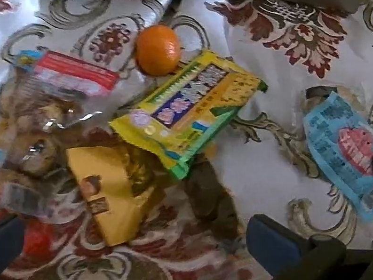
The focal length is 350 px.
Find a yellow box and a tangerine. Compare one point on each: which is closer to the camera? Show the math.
Yellow box: at (109, 187), depth ≈ 19.7 cm
Tangerine: at (158, 49), depth ≈ 24.0 cm
Comparison: 19.7 < 24.0
Answer: yellow box
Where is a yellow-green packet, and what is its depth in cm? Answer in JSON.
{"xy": [189, 112], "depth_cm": 22.0}
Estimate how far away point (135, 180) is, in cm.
20.2
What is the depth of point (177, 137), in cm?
20.8
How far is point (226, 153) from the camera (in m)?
0.239
